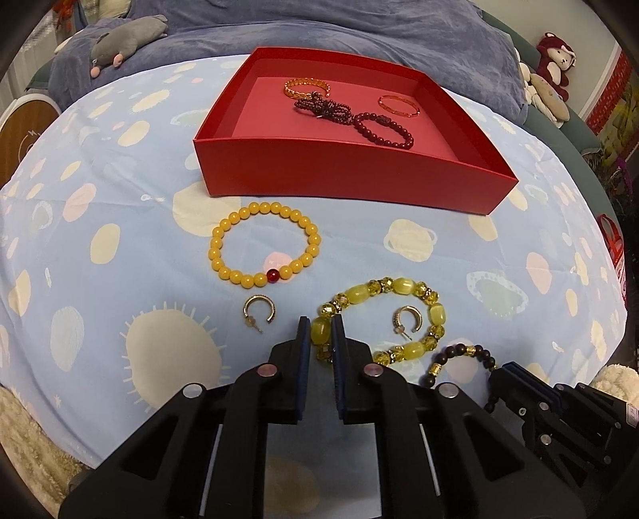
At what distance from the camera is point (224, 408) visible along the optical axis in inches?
2.53

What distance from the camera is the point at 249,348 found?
11.7cm

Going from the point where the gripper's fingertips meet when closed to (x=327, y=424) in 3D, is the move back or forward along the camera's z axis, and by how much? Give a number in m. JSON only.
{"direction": "back", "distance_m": 0.027}

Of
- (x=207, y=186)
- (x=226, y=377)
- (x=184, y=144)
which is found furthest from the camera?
(x=184, y=144)

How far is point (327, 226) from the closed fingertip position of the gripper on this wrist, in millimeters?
63

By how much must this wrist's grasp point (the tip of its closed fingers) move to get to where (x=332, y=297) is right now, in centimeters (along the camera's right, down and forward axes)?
(0.7, -1.4, 0.6)

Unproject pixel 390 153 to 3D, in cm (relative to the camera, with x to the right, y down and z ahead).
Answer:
(4.1, -6.2, 13.2)

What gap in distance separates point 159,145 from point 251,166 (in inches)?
5.22

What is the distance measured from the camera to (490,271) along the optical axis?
162 mm

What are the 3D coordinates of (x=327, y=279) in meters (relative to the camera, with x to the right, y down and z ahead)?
(0.004, 0.012, 0.141)

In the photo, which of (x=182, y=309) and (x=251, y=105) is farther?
(x=251, y=105)

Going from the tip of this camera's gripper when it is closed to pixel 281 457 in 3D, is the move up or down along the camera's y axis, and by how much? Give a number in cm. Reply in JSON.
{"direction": "down", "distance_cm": 6.4}

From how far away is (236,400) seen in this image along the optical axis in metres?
0.061

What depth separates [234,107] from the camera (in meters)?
0.183

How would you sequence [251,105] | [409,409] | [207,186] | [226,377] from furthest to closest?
[251,105], [207,186], [226,377], [409,409]

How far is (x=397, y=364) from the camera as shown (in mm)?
123

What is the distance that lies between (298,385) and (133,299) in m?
0.116

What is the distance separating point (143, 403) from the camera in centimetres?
9.1

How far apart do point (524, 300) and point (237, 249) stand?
0.228 m

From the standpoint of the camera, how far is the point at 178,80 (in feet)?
0.856

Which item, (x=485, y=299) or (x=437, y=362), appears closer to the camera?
(x=437, y=362)

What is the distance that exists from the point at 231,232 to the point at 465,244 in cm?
17.3

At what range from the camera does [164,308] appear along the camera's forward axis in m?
0.119

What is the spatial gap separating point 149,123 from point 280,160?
20.6cm

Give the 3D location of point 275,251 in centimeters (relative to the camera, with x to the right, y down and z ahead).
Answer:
(-2.6, -0.5, 14.5)

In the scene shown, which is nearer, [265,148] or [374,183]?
[265,148]

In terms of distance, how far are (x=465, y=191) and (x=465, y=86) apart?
97.5cm
